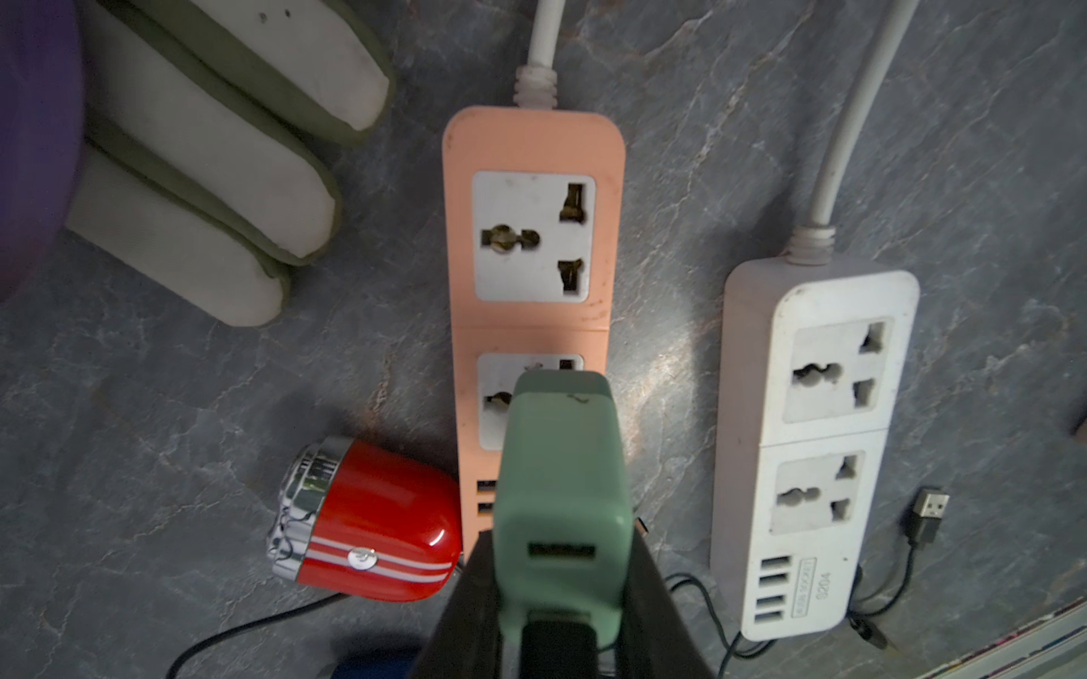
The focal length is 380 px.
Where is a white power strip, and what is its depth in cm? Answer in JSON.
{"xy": [818, 423], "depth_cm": 13.4}
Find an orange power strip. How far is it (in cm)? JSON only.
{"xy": [532, 146], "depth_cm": 9.5}
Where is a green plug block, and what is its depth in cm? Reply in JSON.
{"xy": [558, 458], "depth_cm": 7.5}
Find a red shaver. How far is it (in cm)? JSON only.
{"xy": [377, 523], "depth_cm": 13.8}
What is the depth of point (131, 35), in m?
0.101
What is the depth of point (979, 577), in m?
0.216
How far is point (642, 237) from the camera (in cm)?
13.7
